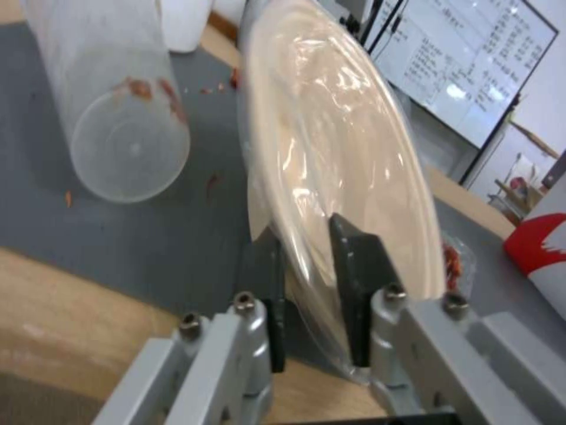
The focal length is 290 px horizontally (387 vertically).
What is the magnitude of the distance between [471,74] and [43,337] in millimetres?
3019

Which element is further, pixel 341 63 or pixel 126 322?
pixel 341 63

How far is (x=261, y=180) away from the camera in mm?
137

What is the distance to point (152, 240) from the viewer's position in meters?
0.17

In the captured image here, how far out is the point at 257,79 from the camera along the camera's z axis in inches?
6.03

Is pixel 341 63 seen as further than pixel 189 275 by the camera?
Yes

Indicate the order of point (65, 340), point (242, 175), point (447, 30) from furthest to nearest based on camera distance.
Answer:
1. point (447, 30)
2. point (242, 175)
3. point (65, 340)

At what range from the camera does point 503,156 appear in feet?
8.71

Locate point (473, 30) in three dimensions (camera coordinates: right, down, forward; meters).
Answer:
(1.541, -1.117, 2.283)

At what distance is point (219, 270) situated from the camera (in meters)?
0.18

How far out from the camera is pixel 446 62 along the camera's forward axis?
237.4cm

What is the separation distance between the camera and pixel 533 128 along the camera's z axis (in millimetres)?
2680

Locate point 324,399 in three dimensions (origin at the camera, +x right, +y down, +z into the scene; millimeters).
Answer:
(24, 78, 162)

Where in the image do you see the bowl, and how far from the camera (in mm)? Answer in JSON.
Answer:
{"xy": [330, 148], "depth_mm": 188}

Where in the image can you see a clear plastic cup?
[112, 112]

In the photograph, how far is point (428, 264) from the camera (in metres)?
0.18

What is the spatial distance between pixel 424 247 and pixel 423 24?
2.59 metres

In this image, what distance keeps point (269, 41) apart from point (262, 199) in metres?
0.08

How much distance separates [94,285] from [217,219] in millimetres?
87
